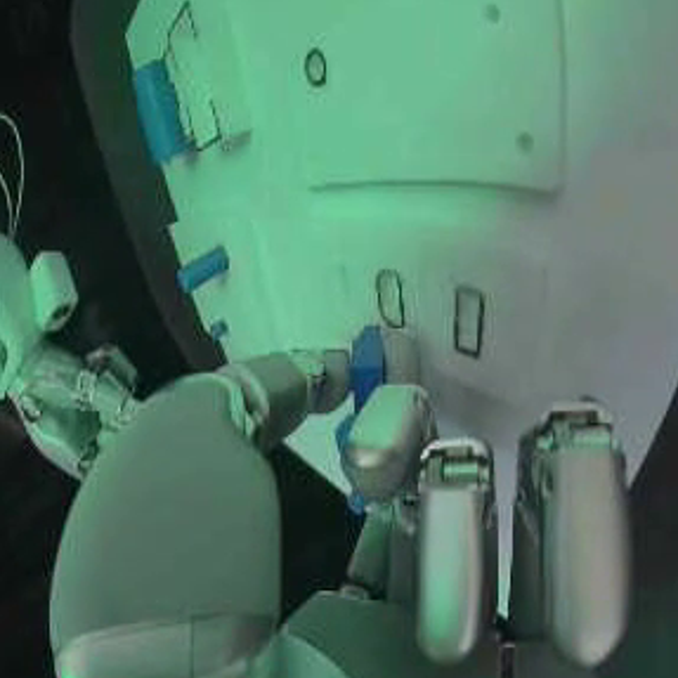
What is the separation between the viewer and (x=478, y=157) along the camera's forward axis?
0.100 meters

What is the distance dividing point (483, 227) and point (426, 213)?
0.89 inches

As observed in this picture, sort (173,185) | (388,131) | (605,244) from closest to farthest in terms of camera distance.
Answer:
(605,244) → (388,131) → (173,185)

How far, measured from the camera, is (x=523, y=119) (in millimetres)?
86

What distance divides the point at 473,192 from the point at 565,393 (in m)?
0.068

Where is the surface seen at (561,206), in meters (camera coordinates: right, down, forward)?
(0.071, -0.037, 0.090)

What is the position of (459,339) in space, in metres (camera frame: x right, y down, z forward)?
(0.051, -0.001, 0.133)

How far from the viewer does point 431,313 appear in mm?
138

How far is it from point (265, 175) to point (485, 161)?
0.118 meters

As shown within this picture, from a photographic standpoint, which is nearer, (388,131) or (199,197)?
(388,131)

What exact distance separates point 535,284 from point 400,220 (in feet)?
0.185

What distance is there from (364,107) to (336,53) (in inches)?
0.90

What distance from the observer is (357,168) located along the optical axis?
133mm

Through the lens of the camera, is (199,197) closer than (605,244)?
No

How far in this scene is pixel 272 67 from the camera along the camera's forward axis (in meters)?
0.138

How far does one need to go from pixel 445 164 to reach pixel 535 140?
0.032m

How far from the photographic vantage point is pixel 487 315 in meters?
0.121

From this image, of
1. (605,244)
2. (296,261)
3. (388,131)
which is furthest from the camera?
(296,261)

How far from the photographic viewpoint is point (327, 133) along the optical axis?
0.136 m

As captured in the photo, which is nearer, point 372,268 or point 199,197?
point 372,268

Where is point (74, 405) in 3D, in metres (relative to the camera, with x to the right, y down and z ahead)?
(-0.222, 0.035, 0.215)

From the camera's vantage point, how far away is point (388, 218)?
0.135 metres

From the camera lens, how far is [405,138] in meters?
0.114
